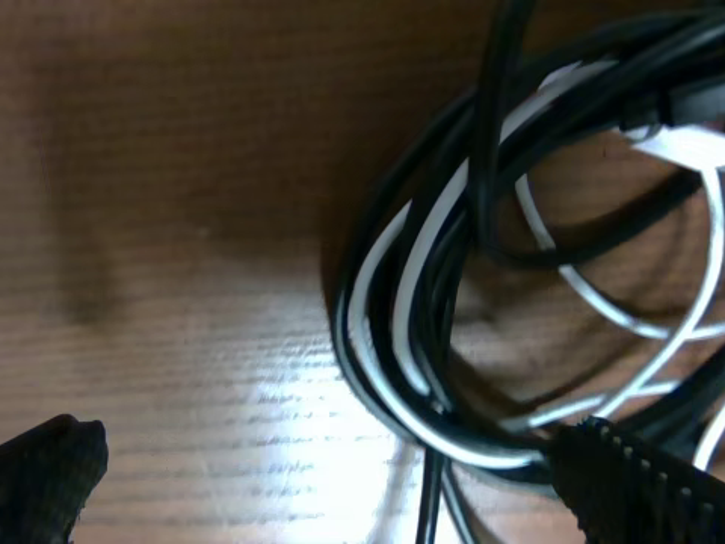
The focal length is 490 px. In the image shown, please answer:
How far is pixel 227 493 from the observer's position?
0.436 feet

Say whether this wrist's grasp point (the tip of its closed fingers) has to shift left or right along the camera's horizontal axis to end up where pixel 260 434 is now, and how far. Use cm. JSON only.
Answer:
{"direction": "left", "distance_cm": 2.0}

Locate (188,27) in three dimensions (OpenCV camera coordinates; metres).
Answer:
(-0.037, -0.052, 0.102)

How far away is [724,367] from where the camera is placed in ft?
0.389

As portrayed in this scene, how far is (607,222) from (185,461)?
0.126m

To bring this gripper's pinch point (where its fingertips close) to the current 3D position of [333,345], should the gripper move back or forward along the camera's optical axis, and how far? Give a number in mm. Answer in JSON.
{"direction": "forward", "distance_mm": 27}

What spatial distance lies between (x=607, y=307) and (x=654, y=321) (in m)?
0.017

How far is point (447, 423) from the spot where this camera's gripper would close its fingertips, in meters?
0.030

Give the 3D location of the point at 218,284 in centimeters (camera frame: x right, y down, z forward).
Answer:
(-3.5, 0.3, 11.7)

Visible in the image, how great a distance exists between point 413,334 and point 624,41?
0.066 meters

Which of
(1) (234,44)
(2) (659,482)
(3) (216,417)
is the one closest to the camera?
(2) (659,482)

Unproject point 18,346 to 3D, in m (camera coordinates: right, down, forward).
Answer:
(-0.085, 0.019, 0.116)

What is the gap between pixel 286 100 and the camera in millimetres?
109

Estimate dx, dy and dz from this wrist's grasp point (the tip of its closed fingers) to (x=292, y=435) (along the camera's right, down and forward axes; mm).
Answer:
(-12, 10, 36)

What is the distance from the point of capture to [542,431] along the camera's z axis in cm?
13.7

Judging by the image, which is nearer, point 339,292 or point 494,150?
point 494,150

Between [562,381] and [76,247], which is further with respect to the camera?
[562,381]

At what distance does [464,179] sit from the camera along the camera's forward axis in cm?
9.1

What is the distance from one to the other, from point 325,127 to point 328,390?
0.066m

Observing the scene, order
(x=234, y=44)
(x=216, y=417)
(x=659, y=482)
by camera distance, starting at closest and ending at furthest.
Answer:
(x=659, y=482)
(x=234, y=44)
(x=216, y=417)

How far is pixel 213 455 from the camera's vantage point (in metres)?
0.129

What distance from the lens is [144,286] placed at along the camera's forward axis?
11.5 centimetres

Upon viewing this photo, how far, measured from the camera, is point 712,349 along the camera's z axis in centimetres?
13.8

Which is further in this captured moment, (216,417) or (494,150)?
(216,417)

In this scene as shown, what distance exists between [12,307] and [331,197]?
0.082 metres

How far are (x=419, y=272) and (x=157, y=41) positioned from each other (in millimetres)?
74

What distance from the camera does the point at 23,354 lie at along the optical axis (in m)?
0.116
